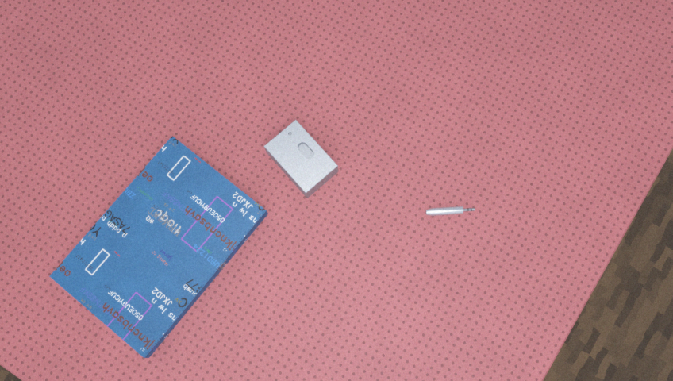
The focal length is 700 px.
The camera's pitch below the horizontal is 77 deg.
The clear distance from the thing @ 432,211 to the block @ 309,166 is 4in.
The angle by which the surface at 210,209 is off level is 0 deg.
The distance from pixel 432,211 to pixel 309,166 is 6in.
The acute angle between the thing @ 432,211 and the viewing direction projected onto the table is 89 deg.
